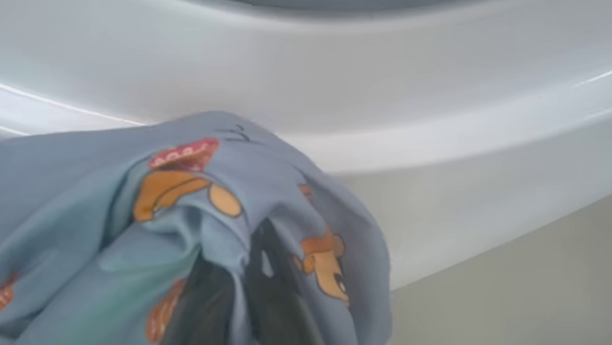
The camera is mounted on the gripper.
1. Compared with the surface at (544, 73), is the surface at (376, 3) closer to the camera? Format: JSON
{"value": true}
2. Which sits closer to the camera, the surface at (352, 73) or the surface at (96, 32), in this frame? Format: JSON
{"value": "surface at (96, 32)"}
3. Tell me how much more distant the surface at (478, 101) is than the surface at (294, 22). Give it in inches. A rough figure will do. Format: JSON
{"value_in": 2}
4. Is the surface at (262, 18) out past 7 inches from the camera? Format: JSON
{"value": false}
